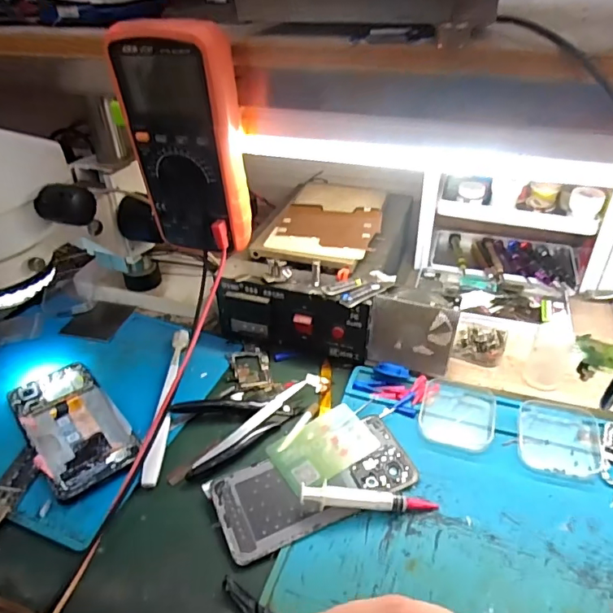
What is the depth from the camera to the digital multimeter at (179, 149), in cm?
39.3
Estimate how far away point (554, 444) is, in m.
0.414
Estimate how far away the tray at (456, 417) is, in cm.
44.5
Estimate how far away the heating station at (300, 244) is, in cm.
56.8
